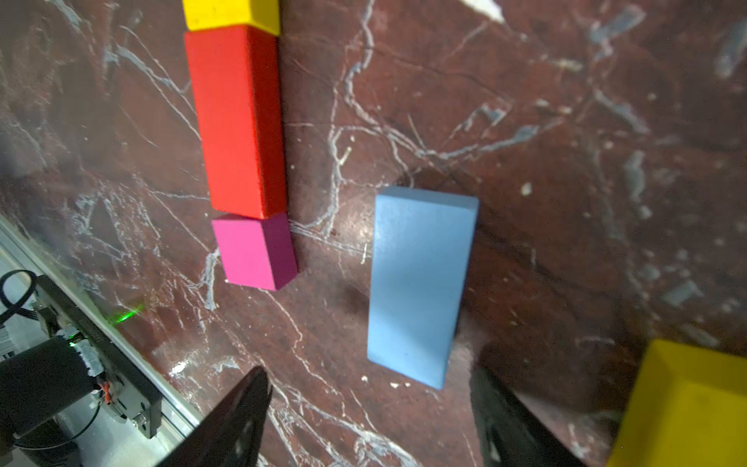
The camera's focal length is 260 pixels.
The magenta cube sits 6.6 cm from the gripper's fingertips.
